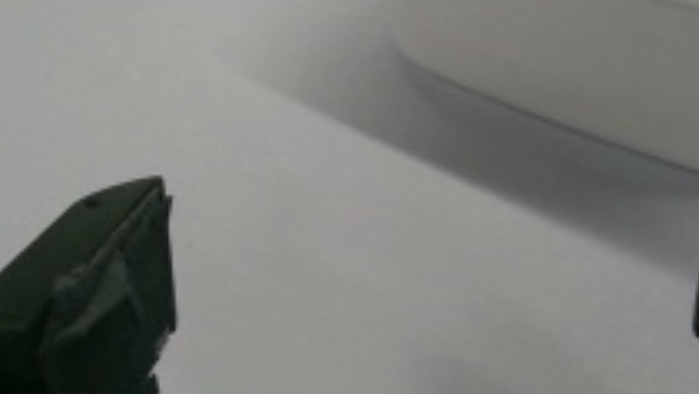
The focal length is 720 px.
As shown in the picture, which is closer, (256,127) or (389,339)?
(389,339)

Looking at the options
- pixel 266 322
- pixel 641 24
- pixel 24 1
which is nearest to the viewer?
pixel 641 24

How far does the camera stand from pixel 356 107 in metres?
0.198

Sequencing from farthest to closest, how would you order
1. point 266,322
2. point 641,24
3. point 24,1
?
1. point 24,1
2. point 266,322
3. point 641,24

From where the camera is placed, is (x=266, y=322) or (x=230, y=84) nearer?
(x=266, y=322)

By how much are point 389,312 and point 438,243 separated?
0.069 ft

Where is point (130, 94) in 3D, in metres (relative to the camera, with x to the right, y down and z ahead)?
(-0.064, -0.030, 0.213)

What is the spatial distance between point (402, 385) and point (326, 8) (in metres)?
0.121

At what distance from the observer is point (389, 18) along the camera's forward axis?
184 mm

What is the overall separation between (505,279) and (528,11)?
2.37 inches

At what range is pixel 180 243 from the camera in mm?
182

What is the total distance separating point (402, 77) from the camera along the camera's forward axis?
20.2cm

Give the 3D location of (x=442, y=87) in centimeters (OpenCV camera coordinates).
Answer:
(2.6, -3.0, 19.8)

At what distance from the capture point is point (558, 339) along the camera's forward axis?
0.507 feet

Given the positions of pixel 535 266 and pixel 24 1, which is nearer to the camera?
pixel 535 266

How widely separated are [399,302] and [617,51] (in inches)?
2.89

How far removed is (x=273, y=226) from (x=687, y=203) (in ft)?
0.328

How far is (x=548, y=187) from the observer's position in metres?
0.176

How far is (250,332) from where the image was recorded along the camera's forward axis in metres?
0.165

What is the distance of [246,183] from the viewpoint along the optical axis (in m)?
0.189

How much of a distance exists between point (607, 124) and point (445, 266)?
0.054m

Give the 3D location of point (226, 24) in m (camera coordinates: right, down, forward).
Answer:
(-0.038, -0.054, 0.224)

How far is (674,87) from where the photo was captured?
6.02 inches
